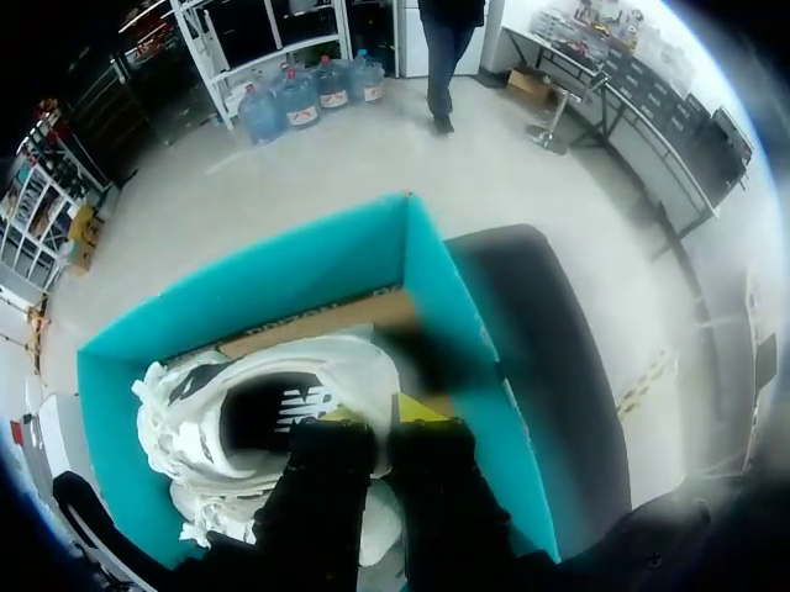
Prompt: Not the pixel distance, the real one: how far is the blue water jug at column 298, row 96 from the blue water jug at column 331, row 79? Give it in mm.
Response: Approximately 278 millimetres.

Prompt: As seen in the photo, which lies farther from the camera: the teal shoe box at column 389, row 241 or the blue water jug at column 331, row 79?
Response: It would be the blue water jug.

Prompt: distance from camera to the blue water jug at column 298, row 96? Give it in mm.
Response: Roughly 1303 millimetres from the viewpoint.

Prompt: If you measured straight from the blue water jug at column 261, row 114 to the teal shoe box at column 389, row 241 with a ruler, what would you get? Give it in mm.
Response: 1847 millimetres

